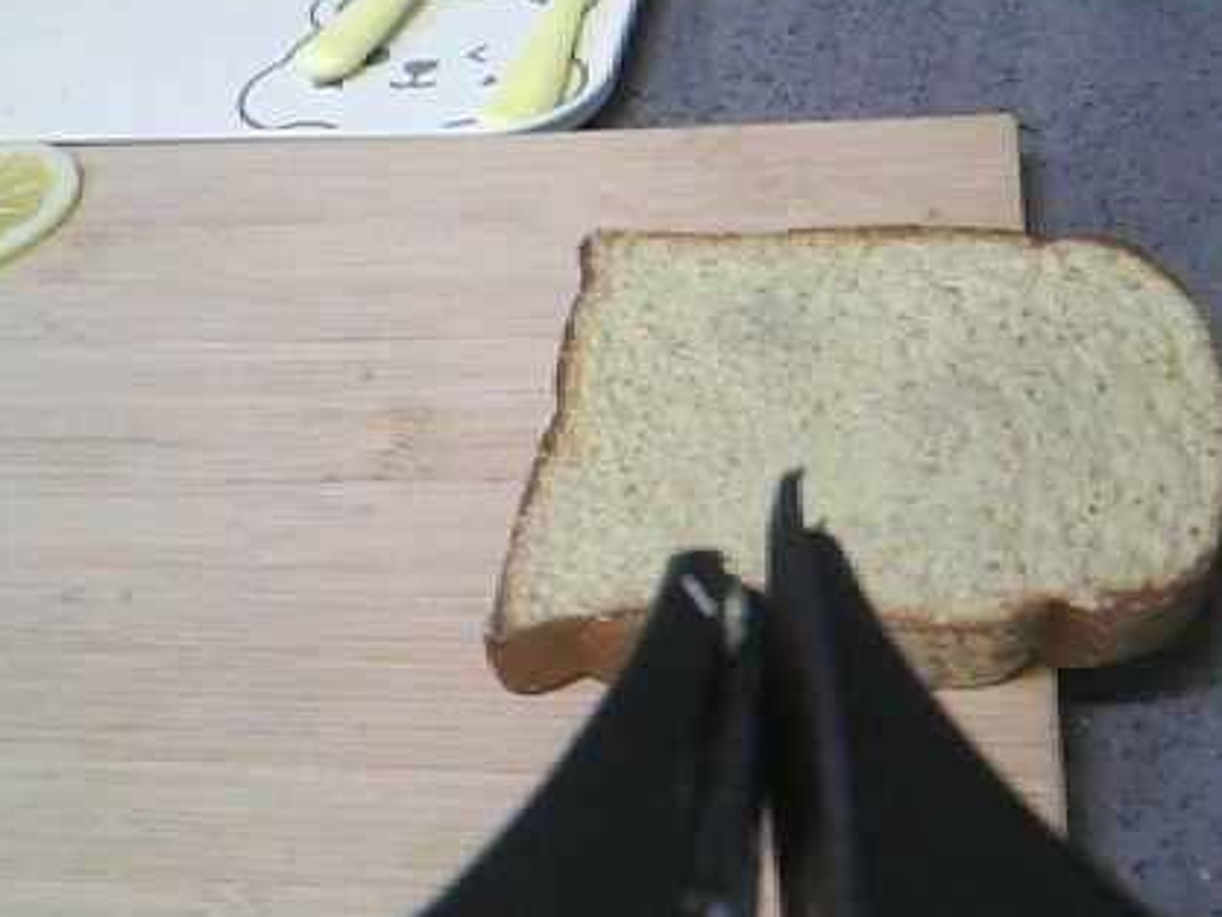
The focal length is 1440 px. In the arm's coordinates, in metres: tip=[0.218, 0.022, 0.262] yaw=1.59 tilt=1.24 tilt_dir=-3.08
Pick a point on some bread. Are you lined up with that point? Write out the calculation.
Bread: at (889, 426)
Going straight down, the gripper lands: below the picture
Error right in the picture: about 0.013 m
Error up in the picture: about 0.137 m
Picture right, in the arm's axes = (cos(yaw), sin(yaw)) = (cos(1.59), sin(1.59)) = (-0.019, 1.000)
Picture up, in the arm's axes = (-sin(yaw), cos(yaw)) = (-1.000, -0.019)
Move = error right * picture right + error up * picture up = 0.013 * (-0.019, 1.000) + 0.137 * (-1.000, -0.019) = (-0.137, 0.010) m
New position = tip + move = (0.218, 0.022) + (-0.137, 0.010) = (0.081, 0.032) m
Distance to move = sqrt((-0.137)^2 + 0.010^2) = 0.137 m
Lined up (within 0.02 m)? 0.137 >= 0.02, so no
